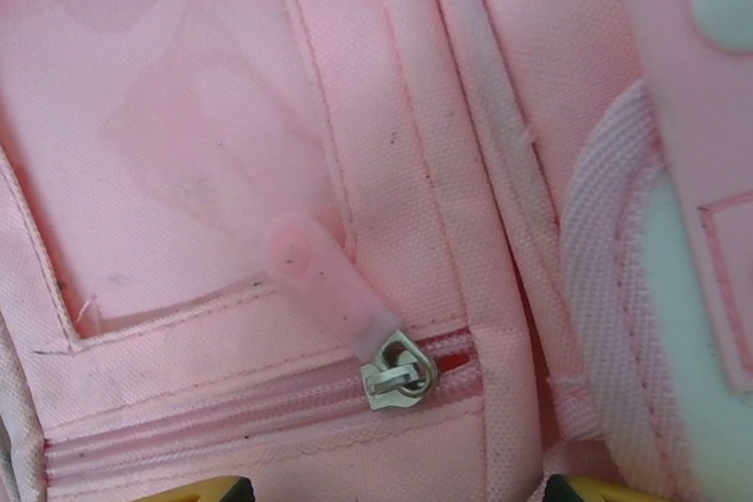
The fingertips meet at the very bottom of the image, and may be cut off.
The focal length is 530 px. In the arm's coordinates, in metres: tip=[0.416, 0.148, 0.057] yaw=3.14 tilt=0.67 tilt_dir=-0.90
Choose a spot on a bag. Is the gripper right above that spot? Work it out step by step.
Bag: at (242, 188)
Where the gripper would land: (406, 497)
Error right in the image ≈ -0.031 m
Error up in the image ≈ 0.058 m
Image right, in the arm's axes = (cos(yaw), sin(yaw)) = (cos(3.14), sin(3.14)) = (-1.000, 0.002)
Image up, in the arm's axes = (-sin(yaw), cos(yaw)) = (-0.002, -1.000)
Move = error right × image right + error up × image up = -0.031 × (-1.000, 0.002) + 0.058 × (-0.002, -1.000) = (0.031, -0.058) m
Target = tip + move = (0.416, 0.148) + (0.031, -0.058) = (0.447, 0.090) m
Length of the move = √(0.031² + (-0.058)²) = 0.066 m
Lined up (within 0.02 m)? 0.066 ≥ 0.02, so no
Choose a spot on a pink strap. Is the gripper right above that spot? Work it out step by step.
Pink strap: at (742, 117)
Where the gripper would land: (406, 497)
Error right in the image ≈ 0.051 m
Error up in the image ≈ 0.055 m
Image right, in the arm's axes = (cos(yaw), sin(yaw)) = (cos(3.14), sin(3.14)) = (-1.000, 0.002)
Image up, in the arm's axes = (-sin(yaw), cos(yaw)) = (-0.002, -1.000)
Move = error right × image right + error up × image up = 0.051 × (-1.000, 0.002) + 0.055 × (-0.002, -1.000) = (-0.051, -0.055) m
Target = tip + move = (0.416, 0.148) + (-0.051, -0.055) = (0.365, 0.093) m
Length of the move = √((-0.051)² + (-0.055)²) = 0.075 m
Lined up (within 0.02 m)? 0.075 ≥ 0.02, so no
